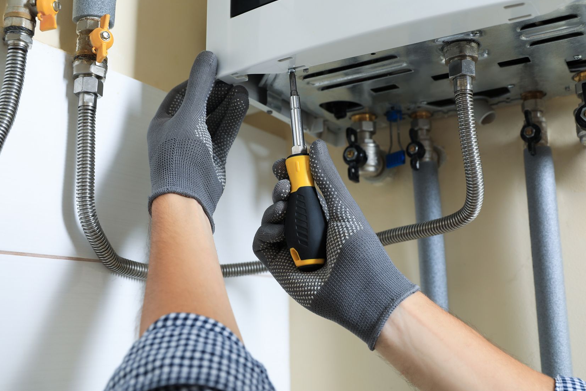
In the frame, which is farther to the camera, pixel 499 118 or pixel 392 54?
pixel 499 118

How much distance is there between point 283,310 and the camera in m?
0.91

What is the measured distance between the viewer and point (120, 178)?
0.70m

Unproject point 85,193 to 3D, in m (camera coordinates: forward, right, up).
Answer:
(0.60, -0.24, 0.00)

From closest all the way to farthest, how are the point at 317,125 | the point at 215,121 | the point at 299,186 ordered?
the point at 299,186
the point at 215,121
the point at 317,125

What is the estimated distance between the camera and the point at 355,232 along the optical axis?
0.56 m

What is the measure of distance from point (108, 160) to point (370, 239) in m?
0.36

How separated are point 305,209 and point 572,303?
412mm

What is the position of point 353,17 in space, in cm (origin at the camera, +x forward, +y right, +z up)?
(58, 7, 20)

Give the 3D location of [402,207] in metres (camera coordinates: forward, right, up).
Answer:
(0.87, 0.18, -0.02)

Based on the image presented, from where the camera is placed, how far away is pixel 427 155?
81cm

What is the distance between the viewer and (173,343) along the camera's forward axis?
0.38 m

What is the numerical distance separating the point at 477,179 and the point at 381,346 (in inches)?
8.9

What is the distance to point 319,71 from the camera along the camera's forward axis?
68 centimetres

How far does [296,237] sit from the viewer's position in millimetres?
566

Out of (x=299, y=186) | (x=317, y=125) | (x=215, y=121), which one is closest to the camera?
(x=299, y=186)

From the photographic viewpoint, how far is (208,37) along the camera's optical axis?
0.71 m

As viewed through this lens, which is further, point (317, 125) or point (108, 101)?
point (317, 125)

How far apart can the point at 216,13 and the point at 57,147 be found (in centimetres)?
27

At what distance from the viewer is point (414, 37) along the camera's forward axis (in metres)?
0.58

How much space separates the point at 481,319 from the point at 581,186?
0.77 ft

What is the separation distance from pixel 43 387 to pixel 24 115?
0.30 m

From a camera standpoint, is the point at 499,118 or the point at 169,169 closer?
the point at 169,169
